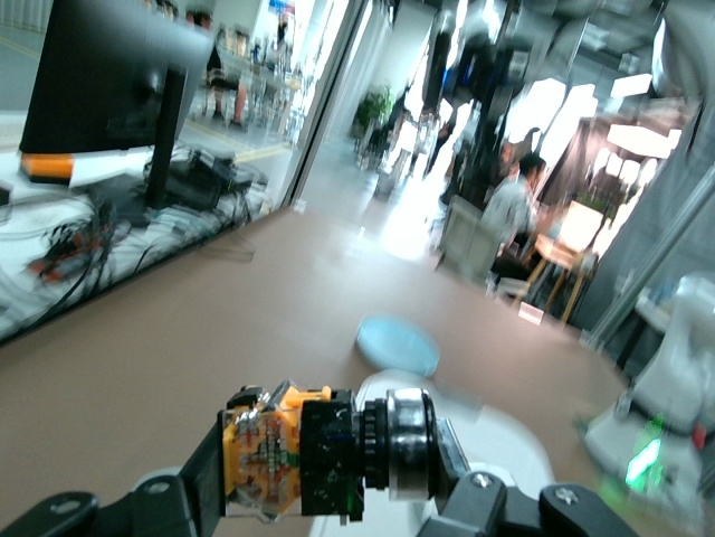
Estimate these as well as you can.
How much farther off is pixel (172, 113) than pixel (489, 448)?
214 mm
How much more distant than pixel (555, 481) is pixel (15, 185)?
139 mm
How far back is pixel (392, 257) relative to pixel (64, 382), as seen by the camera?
900 mm
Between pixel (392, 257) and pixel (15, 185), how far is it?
993 mm
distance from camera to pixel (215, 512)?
132 mm
